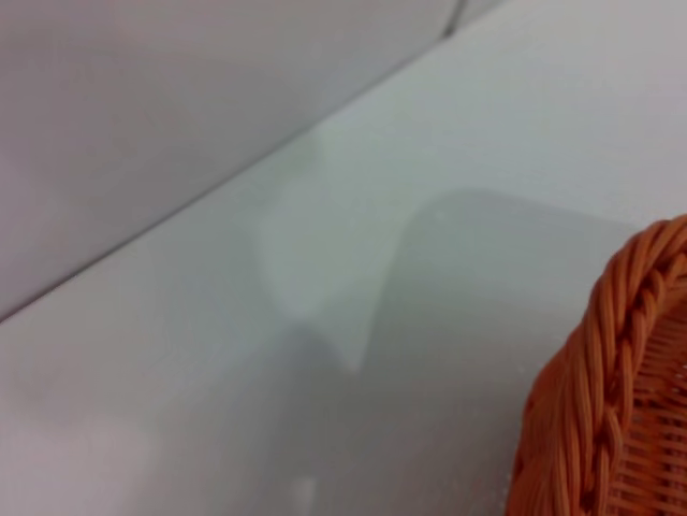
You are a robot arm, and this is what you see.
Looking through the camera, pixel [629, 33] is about 317 millimetres away.
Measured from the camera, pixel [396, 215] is 288 millimetres away.
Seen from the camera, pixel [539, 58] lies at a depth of 310 millimetres.
